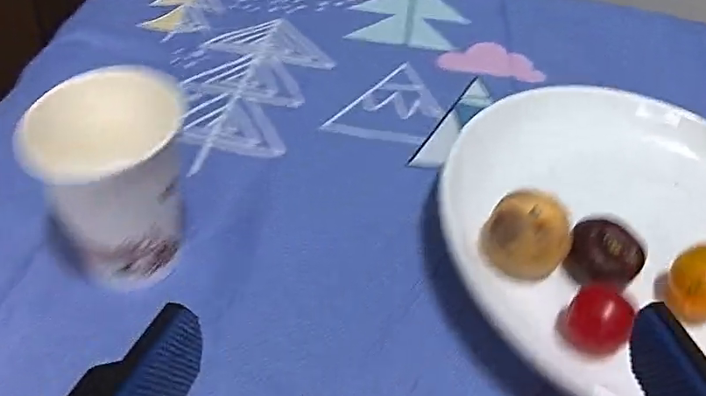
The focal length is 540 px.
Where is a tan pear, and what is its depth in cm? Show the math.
Position in the image: (524, 234)
Edges: (502, 274), (552, 198)
Size in the image = √((552 − 502)² + (274 − 198)²) = 91 px
Real size ≈ 4.4 cm
Distance = focal length × real size / size in the image = 540 × 4.4 / 91 = 26.1 cm
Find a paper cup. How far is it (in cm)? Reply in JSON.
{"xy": [107, 180], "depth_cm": 17.7}
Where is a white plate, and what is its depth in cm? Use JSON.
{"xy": [641, 127], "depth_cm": 35.6}
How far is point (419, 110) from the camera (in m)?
0.37
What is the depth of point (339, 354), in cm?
22.2
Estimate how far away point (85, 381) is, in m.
0.08
